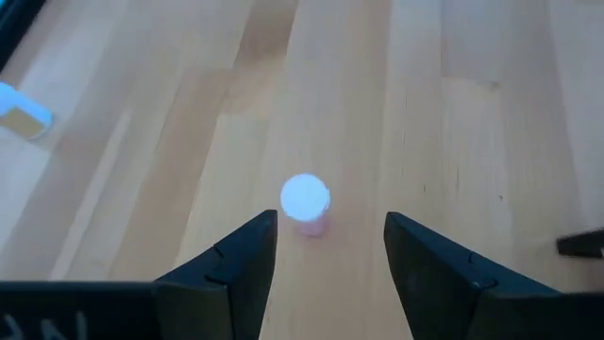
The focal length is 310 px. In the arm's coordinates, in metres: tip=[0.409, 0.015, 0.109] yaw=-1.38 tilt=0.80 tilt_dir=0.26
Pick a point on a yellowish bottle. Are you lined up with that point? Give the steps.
Yellowish bottle: pixel (25, 118)
Spot straight below the gripper: (332, 270)
Gap right in the picture ≈ -0.256 m
Gap up in the picture ≈ 0.124 m
Picture right, in the arm's axes = (cos(yaw), sin(yaw)) = (cos(-1.38), sin(-1.38)) = (0.190, -0.982)
Picture up, in the arm's axes = (-sin(yaw), cos(yaw)) = (0.982, 0.190)
Move = gap right × picture right + gap up × picture up = -0.256 × (0.190, -0.982) + 0.124 × (0.982, 0.190) = (0.073, 0.275) m
Target = tip + move = (0.409, 0.015) + (0.073, 0.275) = (0.482, 0.290) m
Distance to move = √(0.073² + 0.275²) = 0.285 m
Lined up (within 0.02 m)? 0.285 ≥ 0.02, so no
